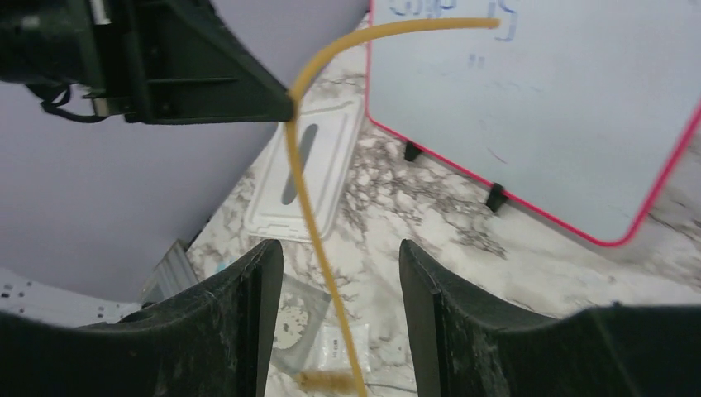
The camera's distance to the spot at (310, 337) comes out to 0.523m.
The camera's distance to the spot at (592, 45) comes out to 0.304m.
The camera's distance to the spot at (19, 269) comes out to 0.660m.
